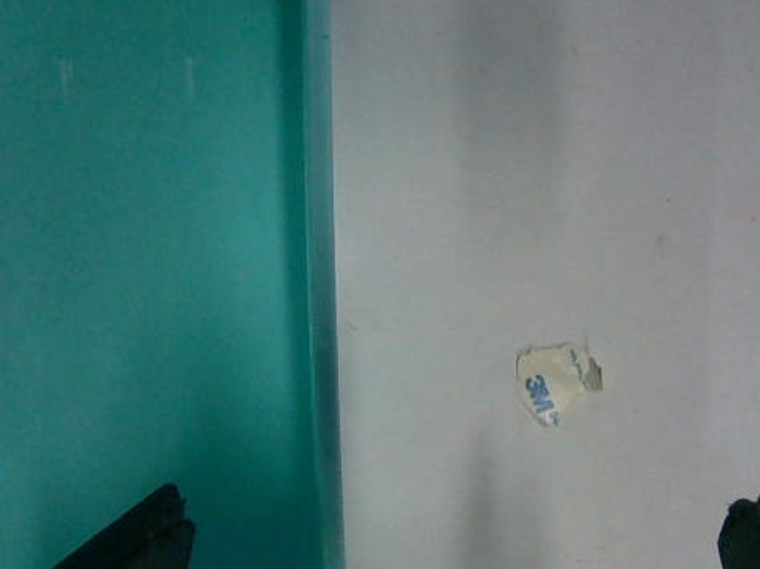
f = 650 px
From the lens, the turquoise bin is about 0.211 meters away.
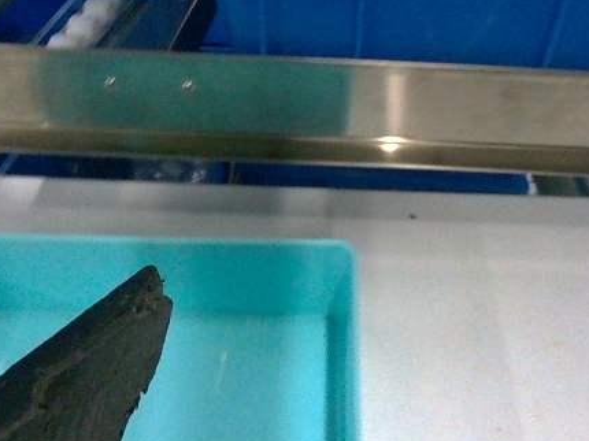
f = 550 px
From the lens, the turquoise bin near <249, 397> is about 0.402 meters away.
